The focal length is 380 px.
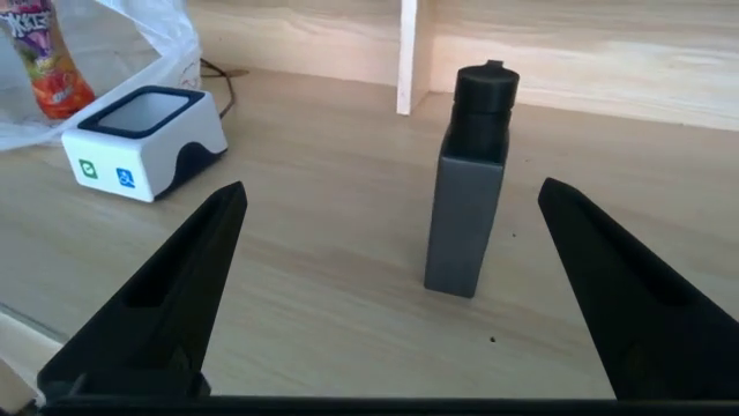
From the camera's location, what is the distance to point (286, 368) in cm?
21.5

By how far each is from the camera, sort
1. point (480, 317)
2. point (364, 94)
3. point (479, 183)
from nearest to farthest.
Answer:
point (479, 183), point (480, 317), point (364, 94)

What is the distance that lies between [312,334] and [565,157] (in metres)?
0.313

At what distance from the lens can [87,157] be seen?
0.333 m

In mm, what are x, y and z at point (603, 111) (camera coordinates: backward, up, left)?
(-467, 122, -294)

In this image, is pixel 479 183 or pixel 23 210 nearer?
pixel 479 183

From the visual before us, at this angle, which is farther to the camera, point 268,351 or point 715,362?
point 268,351

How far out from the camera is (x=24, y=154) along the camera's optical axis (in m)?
0.423

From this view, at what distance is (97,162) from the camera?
33.1 cm

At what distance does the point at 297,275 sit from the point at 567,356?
0.179 metres

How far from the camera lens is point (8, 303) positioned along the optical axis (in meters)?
0.258

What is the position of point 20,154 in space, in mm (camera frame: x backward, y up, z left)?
(-423, 63, 398)

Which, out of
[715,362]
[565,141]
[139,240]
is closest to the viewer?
[715,362]

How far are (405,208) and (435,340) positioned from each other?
0.423 ft

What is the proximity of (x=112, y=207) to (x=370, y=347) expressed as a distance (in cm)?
27.4

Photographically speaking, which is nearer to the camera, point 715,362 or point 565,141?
point 715,362

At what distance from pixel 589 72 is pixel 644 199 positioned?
19.6cm

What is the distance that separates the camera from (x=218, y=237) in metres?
0.095

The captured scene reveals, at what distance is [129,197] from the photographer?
0.338m

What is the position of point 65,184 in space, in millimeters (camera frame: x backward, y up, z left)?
(-372, 25, 304)

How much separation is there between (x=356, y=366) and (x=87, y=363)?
0.172 metres

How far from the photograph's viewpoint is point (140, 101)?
1.233 feet

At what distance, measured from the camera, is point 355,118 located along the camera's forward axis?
48.4 centimetres
